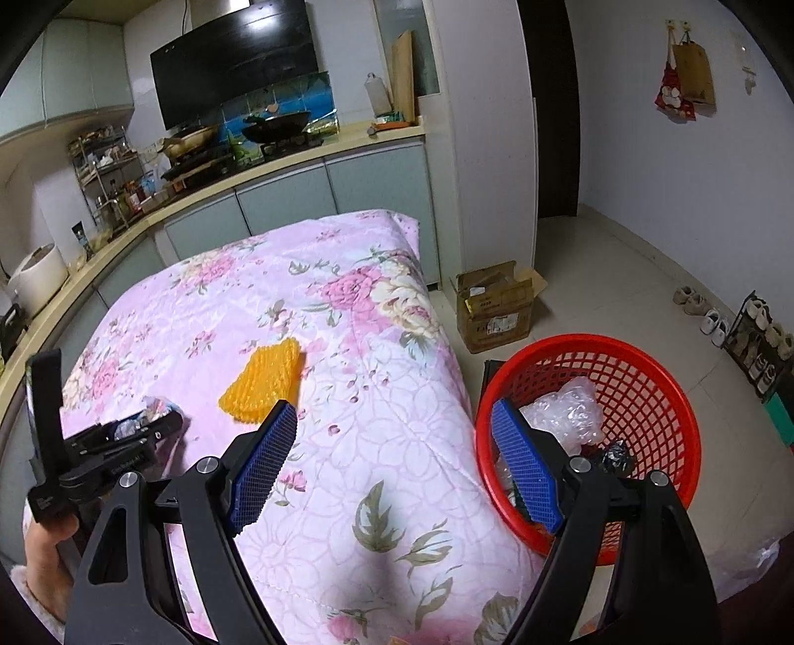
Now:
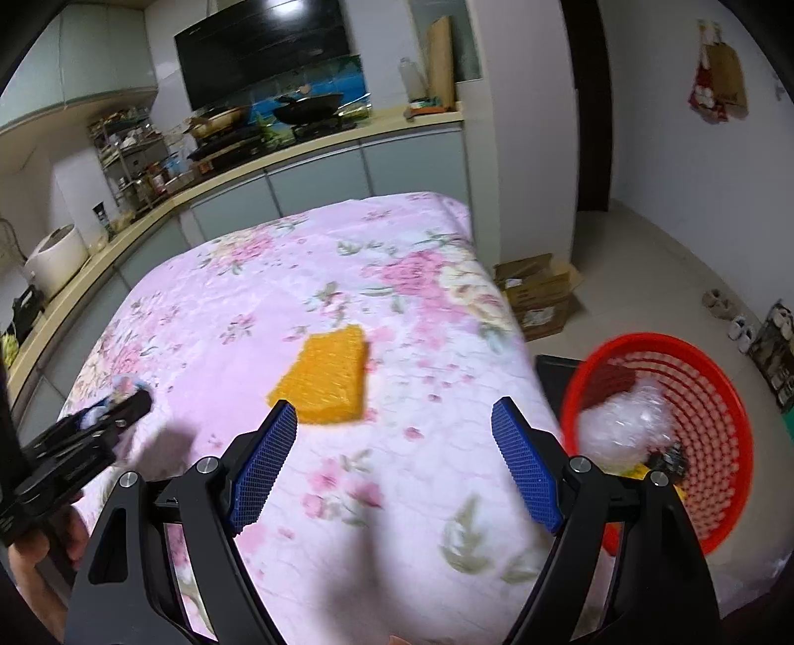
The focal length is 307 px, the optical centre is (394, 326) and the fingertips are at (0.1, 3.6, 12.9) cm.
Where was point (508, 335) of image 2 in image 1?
[429, 343]
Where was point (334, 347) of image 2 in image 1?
[274, 357]
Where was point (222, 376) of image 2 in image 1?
[186, 386]
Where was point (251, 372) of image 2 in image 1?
[210, 382]
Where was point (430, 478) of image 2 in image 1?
[345, 467]
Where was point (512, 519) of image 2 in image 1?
[414, 505]
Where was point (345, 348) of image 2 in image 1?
[281, 358]
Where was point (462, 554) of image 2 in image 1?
[369, 533]
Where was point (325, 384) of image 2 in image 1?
[264, 389]
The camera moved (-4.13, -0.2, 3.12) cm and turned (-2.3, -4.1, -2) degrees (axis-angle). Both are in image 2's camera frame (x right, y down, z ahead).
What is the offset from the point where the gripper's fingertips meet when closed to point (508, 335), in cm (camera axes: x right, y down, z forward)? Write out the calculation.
In image 1: (429, 343)
Lens distortion: too large to triangulate
Depth: about 23.0 cm
Right of the camera: about 9.0 cm
Down from the camera: about 0.7 cm
Offset = (right, down, depth) - fingertips = (9.0, 0.7, 23.0) - (0.1, 3.6, 12.9) = (8.9, -2.9, 10.1) cm
Is that point where the fingertips would close? no
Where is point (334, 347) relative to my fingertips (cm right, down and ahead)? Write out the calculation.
In image 1: (274, 357)
Lens distortion: too large to triangulate
Depth: about 22.4 cm
Right of the camera = (x - centre x) * depth / focal length = (334 - 394) * 22.4 / 307 = -4.4 cm
Down from the camera = (y - centre y) * depth / focal length = (347 - 326) * 22.4 / 307 = 1.5 cm
Offset = (right, down, depth) - fingertips = (-4.4, 1.5, 22.4) - (0.1, 3.6, 12.9) = (-4.5, -2.1, 9.5) cm
Is that point where the fingertips would close? no
